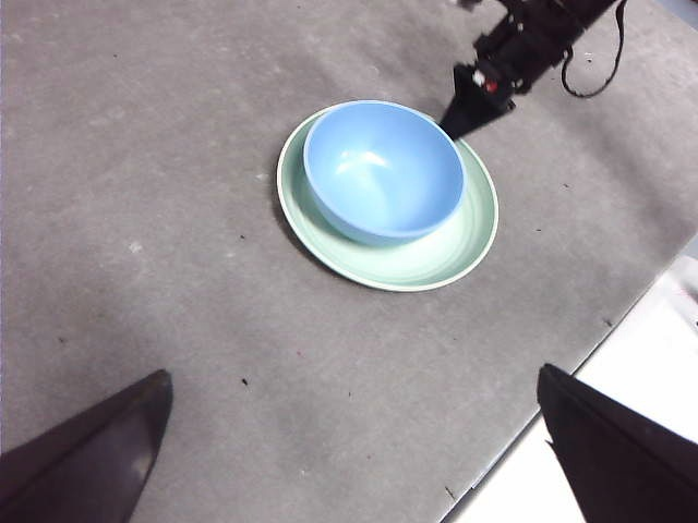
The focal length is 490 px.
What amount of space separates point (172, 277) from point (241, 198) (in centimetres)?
9.3

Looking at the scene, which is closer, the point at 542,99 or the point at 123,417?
the point at 123,417

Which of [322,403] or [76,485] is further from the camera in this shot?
[322,403]

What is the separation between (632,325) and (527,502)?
7.90 inches

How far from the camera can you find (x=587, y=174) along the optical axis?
550mm

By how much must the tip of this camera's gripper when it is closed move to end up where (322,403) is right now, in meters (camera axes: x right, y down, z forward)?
(-0.026, 0.070, 0.225)

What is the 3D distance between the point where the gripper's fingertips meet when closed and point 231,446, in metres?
0.232

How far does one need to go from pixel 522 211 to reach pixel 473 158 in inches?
2.87

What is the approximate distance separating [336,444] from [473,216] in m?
0.255

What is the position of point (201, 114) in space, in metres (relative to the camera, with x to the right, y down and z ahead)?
(-0.147, -0.139, 0.468)

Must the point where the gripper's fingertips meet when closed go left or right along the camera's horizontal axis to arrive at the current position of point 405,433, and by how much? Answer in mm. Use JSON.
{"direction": "right", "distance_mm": 33}

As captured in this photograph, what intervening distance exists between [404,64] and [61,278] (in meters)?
0.426

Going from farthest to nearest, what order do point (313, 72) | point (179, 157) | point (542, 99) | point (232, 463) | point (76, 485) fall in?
point (542, 99)
point (313, 72)
point (179, 157)
point (232, 463)
point (76, 485)

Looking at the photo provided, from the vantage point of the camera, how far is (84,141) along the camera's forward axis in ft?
1.386

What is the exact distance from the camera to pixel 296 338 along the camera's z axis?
1.211 ft

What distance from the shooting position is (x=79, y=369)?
0.326 metres

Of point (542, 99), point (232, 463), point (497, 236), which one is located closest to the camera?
point (232, 463)

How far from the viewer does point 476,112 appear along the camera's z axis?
474 mm

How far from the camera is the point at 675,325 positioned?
463 mm

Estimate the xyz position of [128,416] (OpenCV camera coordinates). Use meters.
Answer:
(-0.047, 0.032, 0.101)

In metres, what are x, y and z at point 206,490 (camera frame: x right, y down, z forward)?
(-0.092, 0.140, 0.305)

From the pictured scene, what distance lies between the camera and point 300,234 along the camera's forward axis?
394 mm

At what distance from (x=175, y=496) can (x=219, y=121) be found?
323 millimetres

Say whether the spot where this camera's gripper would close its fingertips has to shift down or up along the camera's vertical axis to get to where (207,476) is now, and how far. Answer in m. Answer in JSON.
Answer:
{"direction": "down", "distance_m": 0.104}

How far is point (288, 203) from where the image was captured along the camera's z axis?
410 millimetres

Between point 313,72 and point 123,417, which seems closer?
point 123,417

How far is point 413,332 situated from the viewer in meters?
0.395
